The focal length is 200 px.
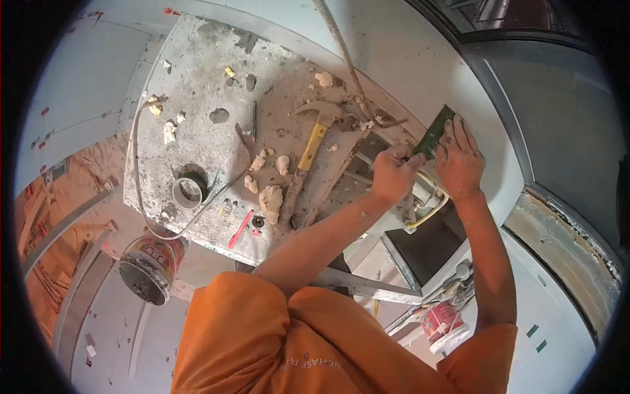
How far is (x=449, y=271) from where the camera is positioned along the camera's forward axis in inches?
31.28

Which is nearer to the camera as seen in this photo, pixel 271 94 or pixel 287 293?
pixel 287 293

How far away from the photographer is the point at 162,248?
0.680m

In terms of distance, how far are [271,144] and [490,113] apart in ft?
1.763

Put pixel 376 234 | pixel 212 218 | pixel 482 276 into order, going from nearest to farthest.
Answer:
1. pixel 482 276
2. pixel 212 218
3. pixel 376 234

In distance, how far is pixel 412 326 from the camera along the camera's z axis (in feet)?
4.191

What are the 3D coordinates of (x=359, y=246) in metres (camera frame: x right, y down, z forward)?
(0.277, 0.318, 1.513)

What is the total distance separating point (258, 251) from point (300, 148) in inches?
12.27

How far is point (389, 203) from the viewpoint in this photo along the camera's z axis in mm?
351

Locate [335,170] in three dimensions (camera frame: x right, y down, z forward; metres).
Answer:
(0.029, -0.083, 0.474)

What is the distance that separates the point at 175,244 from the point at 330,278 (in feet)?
2.453

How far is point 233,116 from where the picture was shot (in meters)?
0.372

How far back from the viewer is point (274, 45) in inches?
12.25

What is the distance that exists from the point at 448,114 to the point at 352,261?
1.380 meters

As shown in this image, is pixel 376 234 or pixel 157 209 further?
pixel 376 234

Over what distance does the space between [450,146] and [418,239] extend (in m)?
1.548

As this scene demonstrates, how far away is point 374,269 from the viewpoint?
1.528 meters

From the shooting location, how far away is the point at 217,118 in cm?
35.6

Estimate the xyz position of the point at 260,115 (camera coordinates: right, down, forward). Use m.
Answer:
(-0.133, -0.190, 0.382)

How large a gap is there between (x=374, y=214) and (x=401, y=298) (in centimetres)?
65.7

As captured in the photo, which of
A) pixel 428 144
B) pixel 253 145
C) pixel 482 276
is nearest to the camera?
pixel 482 276

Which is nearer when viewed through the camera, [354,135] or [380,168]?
[380,168]

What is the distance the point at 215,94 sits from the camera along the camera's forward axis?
338mm
